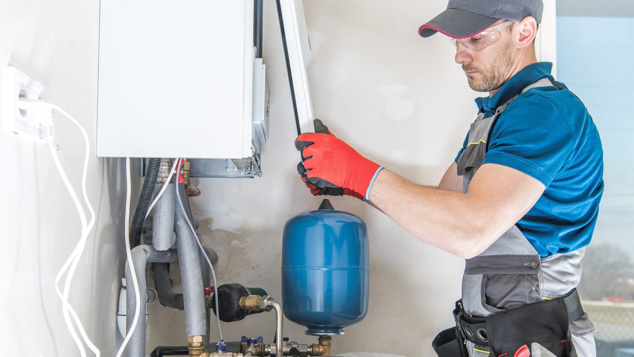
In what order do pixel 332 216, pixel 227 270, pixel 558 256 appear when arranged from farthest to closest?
pixel 227 270
pixel 332 216
pixel 558 256

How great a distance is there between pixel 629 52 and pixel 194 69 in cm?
147

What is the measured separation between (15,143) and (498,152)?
31.0 inches

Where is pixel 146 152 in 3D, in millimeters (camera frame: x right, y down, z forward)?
(-349, -53, 961)

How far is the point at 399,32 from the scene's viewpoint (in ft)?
5.23

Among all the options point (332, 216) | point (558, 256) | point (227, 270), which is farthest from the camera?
point (227, 270)

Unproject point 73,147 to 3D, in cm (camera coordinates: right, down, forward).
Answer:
(-43, -5, 83)

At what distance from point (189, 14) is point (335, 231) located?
61 centimetres

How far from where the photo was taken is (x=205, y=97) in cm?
97

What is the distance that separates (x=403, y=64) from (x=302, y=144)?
0.62 metres

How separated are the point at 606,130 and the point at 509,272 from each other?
906 mm

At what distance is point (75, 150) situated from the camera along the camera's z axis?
2.77ft

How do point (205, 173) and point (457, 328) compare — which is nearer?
point (457, 328)

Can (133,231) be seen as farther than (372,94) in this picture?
No

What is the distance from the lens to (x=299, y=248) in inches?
47.6

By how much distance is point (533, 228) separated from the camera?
97 cm

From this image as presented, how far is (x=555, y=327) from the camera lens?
3.09 feet

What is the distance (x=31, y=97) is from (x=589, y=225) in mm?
1064

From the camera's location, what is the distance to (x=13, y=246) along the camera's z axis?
24.3 inches

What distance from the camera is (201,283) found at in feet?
3.56

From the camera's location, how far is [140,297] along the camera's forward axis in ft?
3.27

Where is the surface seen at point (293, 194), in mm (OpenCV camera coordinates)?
(-78, 52, 1534)

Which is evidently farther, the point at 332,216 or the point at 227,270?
the point at 227,270
